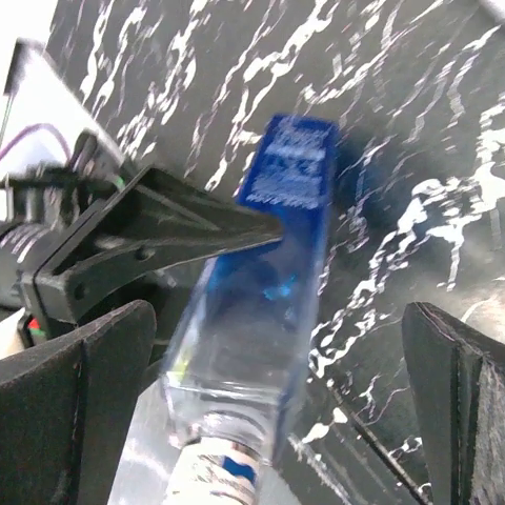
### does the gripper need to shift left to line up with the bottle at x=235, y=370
yes

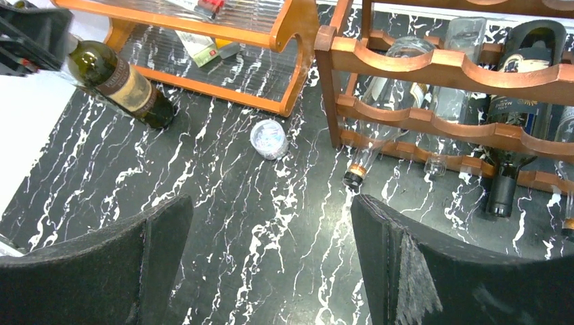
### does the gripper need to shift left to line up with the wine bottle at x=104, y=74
yes

